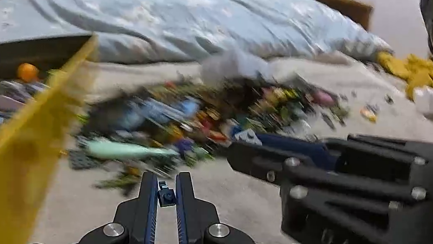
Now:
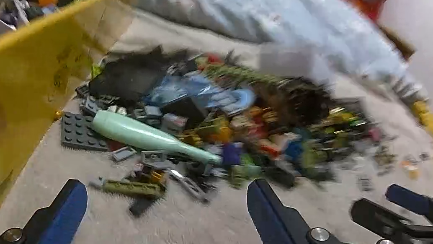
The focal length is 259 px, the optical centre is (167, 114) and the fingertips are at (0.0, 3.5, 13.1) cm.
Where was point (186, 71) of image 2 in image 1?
[143, 101]
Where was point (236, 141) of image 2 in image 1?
[186, 137]
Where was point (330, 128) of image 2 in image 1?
[271, 107]
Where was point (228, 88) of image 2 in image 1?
[173, 104]
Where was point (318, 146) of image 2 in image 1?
[261, 124]
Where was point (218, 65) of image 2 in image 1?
[173, 88]
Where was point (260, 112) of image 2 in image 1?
[205, 113]
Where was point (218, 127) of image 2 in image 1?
[170, 132]
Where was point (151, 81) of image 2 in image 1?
[120, 114]
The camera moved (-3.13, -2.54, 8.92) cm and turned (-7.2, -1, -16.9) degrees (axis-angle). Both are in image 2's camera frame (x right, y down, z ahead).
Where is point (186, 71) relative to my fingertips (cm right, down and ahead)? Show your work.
Match in image 1: (143, 101)
Lens distortion: small
Corrected for the turn = (143, 101) rotated by (7.2, 1, 16.9) degrees = (157, 63)
Parallax in x = 157 − 186 = -29 px
Pixels from centre = 157 − 167 = -10 px
Depth = (focal length × move right − pixels from centre × move ahead) ÷ parallax = (259 × (-3.13) − (-10) × 8.92) ÷ (-29) = (-810.67 − (-89.2)) ÷ (-29) = -721.47 ÷ (-29) = 24.9 cm
Right of the camera = (x − centre x) × depth ÷ focal length = (186 − 167) × 24.9 ÷ 259 = 1.8 cm
Down from the camera = (y − centre y) × depth ÷ focal length = (71 − 114) × 24.9 ÷ 259 = -4.1 cm
From the fingertips = (right, down, depth) − fingertips = (1.8, -4.1, 24.9) − (0.0, 3.5, 13.1) = (1.8, -7.6, 11.8) cm
Between the fingers? no
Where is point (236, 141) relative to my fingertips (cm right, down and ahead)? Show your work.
Match in image 1: (186, 137)
Lens distortion: small
Corrected for the turn = (186, 137) rotated by (7.2, 1, 16.9) degrees = (188, 110)
Parallax in x = 188 − 236 = -48 px
Pixels from centre = 188 − 167 = 21 px
Depth = (focal length × move right − pixels from centre × move ahead) ÷ parallax = (259 × (-3.13) − 21 × 8.92) ÷ (-48) = (-810.67 − 187.32) ÷ (-48) = -997.99 ÷ (-48) = 20.8 cm
Right of the camera = (x − centre x) × depth ÷ focal length = (236 − 167) × 20.8 ÷ 259 = 5.5 cm
Down from the camera = (y − centre y) × depth ÷ focal length = (141 − 114) × 20.8 ÷ 259 = 2.2 cm
From the fingertips = (right, down, depth) − fingertips = (5.5, 2.2, 20.8) − (0.0, 3.5, 13.1) = (5.5, -1.3, 7.7) cm
Between the fingers? no
